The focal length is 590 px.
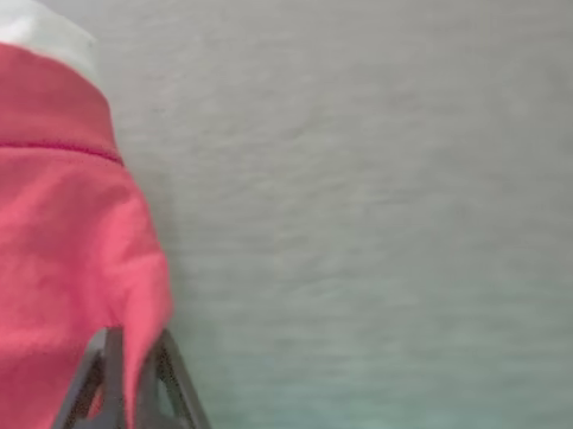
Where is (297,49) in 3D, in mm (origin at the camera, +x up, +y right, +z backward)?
(55, 2, -214)

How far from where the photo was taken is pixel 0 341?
0.103 m

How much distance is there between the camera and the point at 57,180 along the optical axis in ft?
0.435

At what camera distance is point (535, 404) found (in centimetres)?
12.3

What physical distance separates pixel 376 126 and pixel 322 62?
0.125 ft

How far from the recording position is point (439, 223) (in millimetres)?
155

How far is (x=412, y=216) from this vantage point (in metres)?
0.157

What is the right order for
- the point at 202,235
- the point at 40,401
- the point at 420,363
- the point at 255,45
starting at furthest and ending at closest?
1. the point at 255,45
2. the point at 202,235
3. the point at 420,363
4. the point at 40,401

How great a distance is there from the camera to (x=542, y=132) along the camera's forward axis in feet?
0.598

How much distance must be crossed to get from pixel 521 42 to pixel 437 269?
0.105 meters

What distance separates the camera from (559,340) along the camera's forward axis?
0.133 m

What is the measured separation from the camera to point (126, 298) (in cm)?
11.0

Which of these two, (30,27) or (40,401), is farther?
(30,27)

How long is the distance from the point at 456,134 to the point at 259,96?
0.187 ft

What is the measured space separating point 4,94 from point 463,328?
123 mm

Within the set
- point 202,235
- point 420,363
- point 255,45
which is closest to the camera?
point 420,363

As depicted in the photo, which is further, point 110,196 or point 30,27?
point 30,27

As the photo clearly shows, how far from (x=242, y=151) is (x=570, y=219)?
81 millimetres

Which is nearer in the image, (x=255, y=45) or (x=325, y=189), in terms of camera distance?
(x=325, y=189)

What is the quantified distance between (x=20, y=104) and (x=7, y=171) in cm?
2.3

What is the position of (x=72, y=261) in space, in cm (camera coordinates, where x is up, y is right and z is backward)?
(-1.0, -4.6, -12.3)

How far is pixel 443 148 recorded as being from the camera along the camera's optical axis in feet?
0.575

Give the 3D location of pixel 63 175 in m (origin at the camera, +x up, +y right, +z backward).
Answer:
(0.010, -0.052, -0.134)
